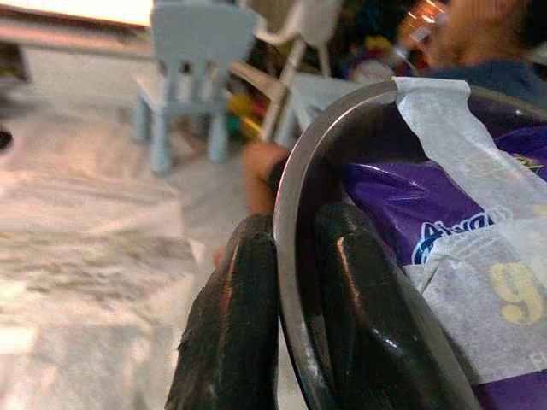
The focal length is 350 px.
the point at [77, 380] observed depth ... 30.6 inches.
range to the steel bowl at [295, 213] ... 3.5 inches.
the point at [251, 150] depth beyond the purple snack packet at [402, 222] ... 32.5 inches.
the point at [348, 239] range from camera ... 2.8 inches.
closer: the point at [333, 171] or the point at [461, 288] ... The point at [461, 288].
